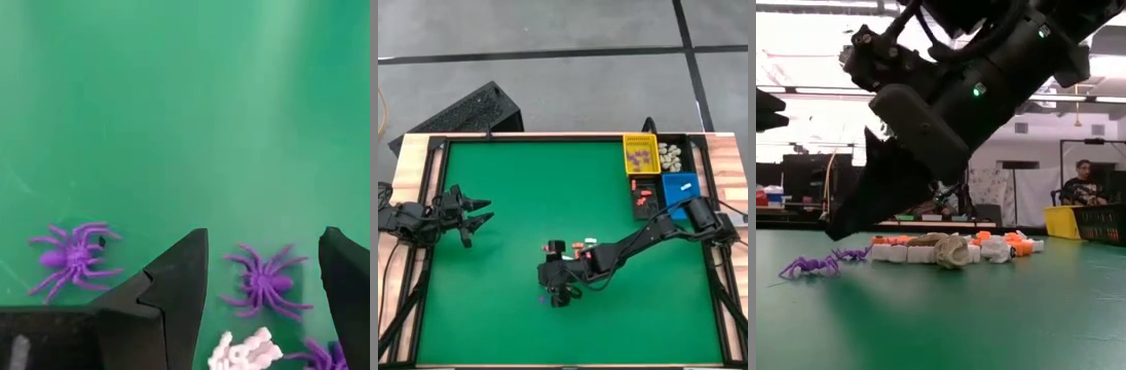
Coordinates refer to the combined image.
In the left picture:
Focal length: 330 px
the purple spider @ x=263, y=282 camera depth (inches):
4.9
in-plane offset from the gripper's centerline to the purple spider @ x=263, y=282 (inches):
left 0.0 and down 0.8
